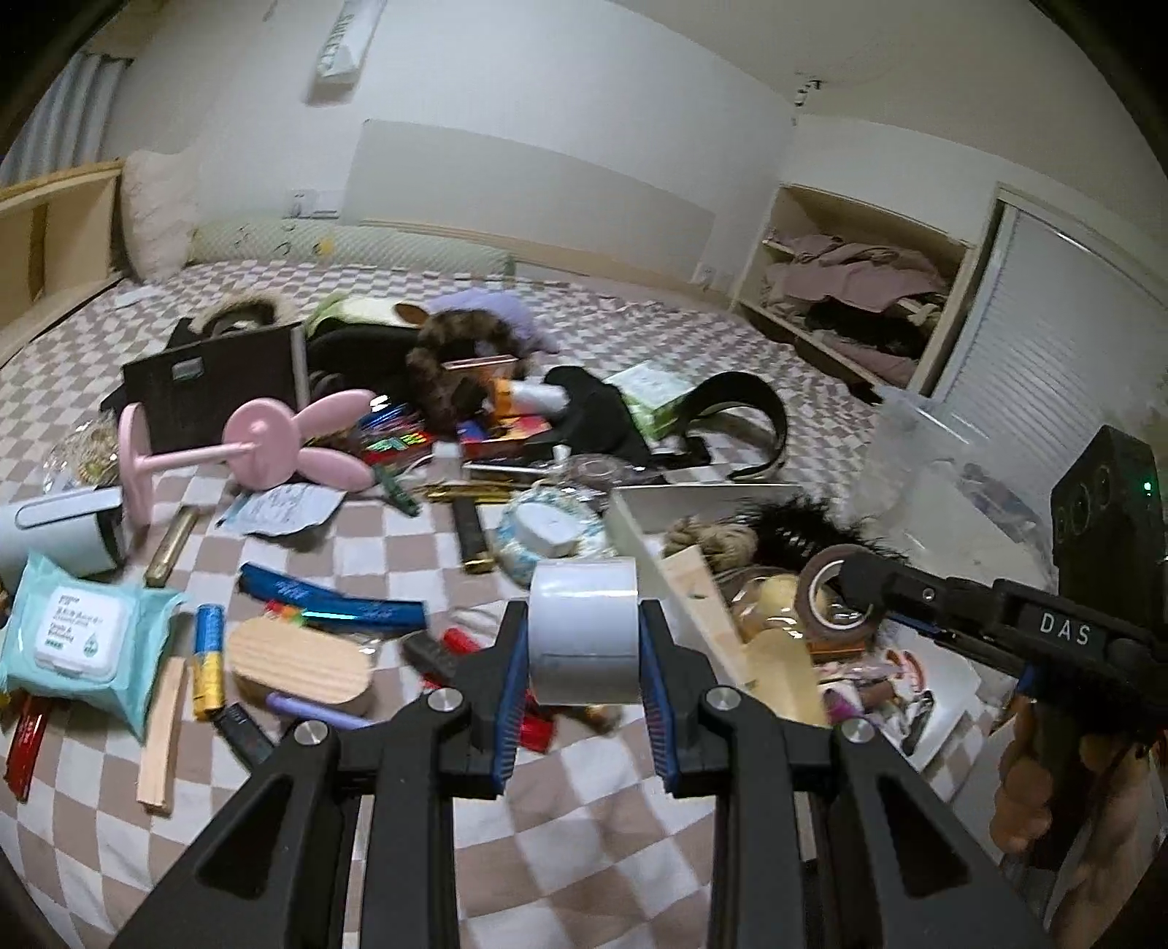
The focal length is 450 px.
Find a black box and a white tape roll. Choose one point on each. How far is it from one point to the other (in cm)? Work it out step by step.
Black box: at (220, 387), depth: about 29.3 cm
White tape roll: at (585, 643), depth: about 10.8 cm
Gap across the image: about 34.6 cm
Depth gap = 29.3 - 10.8 = 18.5 cm
Distance = sqrt(gap across the image^2 + depth gap^2) = sqrt(34.6^2 + 18.5^2) = 39.2 cm
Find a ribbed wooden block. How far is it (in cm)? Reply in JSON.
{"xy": [300, 661], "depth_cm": 19.7}
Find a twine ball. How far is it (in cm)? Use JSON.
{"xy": [712, 541], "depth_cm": 35.7}
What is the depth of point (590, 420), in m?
0.48
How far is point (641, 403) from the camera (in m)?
0.55
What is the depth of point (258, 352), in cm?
29.5
